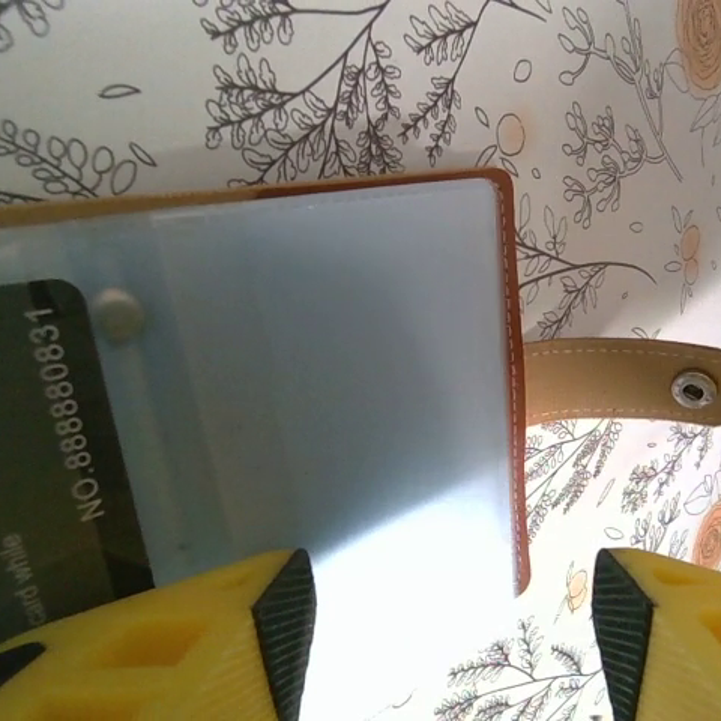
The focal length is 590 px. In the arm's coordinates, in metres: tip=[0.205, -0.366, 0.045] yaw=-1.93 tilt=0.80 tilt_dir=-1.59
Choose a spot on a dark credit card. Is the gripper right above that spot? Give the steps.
Dark credit card: pixel (51, 549)
Where the gripper would land: (379, 534)
Offset right in the image ≈ -0.049 m
Offset up in the image ≈ 0.017 m (as if seen from straight overhead; perspective puts the point's pixel below the landing spot)
Image right, in the arm's axes = (cos(yaw), sin(yaw)) = (cos(-1.93), sin(-1.93)) = (-0.352, -0.936)
Image up, in the arm's axes = (-sin(yaw), cos(yaw)) = (0.936, -0.352)
Move = offset right · image right + offset up · image up = -0.049 · (-0.352, -0.936) + 0.017 · (0.936, -0.352) = (0.033, 0.040) m
New position = tip + move = (0.205, -0.366) + (0.033, 0.040) = (0.238, -0.326) m
Distance to move = √(0.033² + 0.040²) = 0.052 m
Lined up (within 0.02 m)? 0.052 ≥ 0.02, so no
